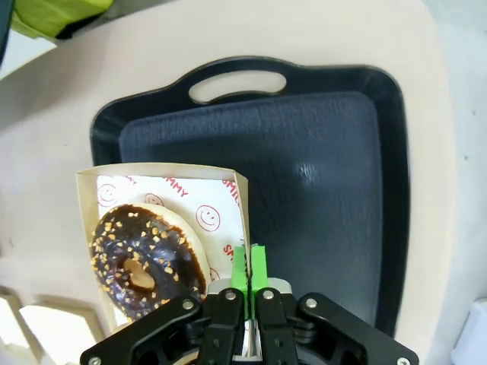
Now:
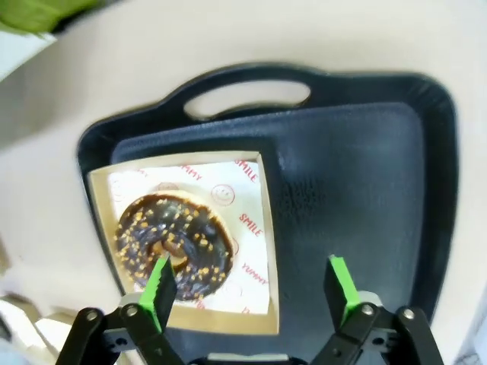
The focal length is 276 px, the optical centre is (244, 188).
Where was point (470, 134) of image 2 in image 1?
[421, 118]
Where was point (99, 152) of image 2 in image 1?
[108, 129]
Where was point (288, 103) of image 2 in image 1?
[268, 91]
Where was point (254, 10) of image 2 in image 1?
[245, 21]
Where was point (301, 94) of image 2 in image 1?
[279, 84]
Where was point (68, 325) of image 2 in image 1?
[55, 310]
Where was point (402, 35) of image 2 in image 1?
[360, 41]
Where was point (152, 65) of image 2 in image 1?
[160, 60]
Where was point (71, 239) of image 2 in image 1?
[68, 217]
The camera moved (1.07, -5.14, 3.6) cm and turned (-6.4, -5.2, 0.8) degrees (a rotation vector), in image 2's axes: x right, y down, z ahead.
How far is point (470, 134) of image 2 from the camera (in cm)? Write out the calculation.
Same point in image 1: (421, 118)
Lens distortion: too large to triangulate
Estimated depth ≈ 16.4 cm
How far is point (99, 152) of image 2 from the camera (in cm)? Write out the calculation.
Same point in image 1: (108, 129)
Lens distortion: too large to triangulate
Estimated depth ≈ 20.4 cm
